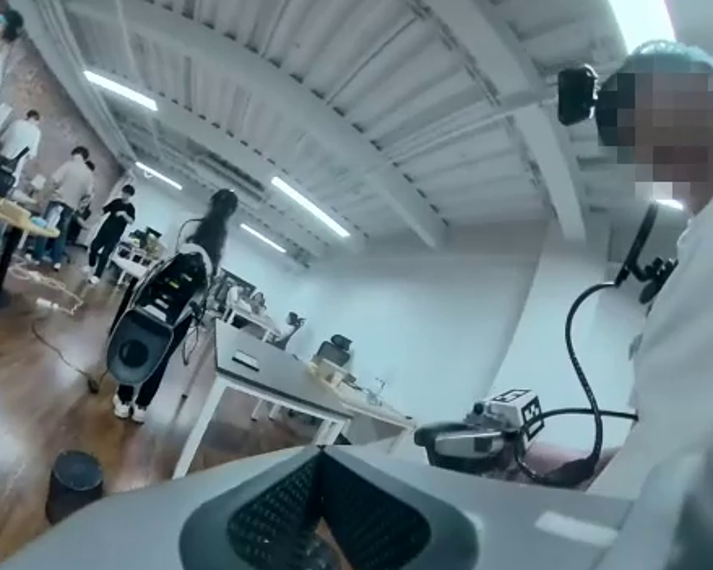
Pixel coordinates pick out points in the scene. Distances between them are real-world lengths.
what is distance between the spot at pixel column 450, row 241 and the spot at pixel column 387, row 267
They're about 0.90m apart.

Is the spot at pixel column 262, row 107 more than 3.5m from where the picture was taken?
no

Depth of the spot at pixel column 450, row 241 minus depth of the spot at pixel column 463, row 330?
Around 0.63m, I think.

I'd like the distance from the camera to the spot at pixel column 387, row 267.
It's 3.26m away.

